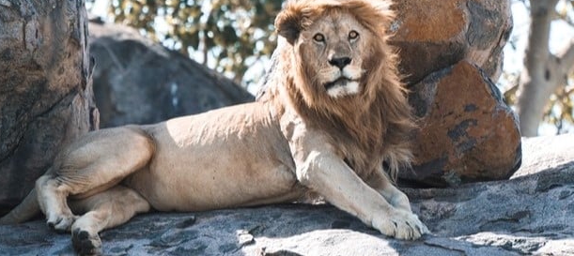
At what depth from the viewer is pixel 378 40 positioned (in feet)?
49.8

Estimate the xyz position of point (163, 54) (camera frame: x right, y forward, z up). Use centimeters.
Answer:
(-132, 2953, 79)

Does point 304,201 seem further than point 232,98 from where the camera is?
No

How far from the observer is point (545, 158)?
1681 centimetres

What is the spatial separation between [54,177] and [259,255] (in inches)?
84.7

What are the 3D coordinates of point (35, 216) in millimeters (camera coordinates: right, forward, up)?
(-1455, 15942, -510)

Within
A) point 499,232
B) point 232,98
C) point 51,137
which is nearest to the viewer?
point 499,232

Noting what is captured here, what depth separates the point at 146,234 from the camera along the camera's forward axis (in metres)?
14.8

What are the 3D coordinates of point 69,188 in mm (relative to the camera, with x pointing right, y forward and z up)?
(-1216, 15452, -342)

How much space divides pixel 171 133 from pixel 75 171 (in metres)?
0.99

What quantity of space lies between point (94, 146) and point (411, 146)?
1.87m

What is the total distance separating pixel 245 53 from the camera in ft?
103

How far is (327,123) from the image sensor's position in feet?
50.0

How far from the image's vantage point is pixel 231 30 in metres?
30.5

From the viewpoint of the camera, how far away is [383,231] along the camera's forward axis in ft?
44.5

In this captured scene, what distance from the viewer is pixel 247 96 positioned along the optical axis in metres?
29.8

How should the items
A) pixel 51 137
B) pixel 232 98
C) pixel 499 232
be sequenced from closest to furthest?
pixel 499 232, pixel 51 137, pixel 232 98

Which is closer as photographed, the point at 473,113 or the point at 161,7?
the point at 473,113

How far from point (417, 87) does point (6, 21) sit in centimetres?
277

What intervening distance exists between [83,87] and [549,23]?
45.9ft

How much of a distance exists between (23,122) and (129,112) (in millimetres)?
13051

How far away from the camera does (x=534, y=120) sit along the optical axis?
29.4m

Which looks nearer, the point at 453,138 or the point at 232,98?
the point at 453,138
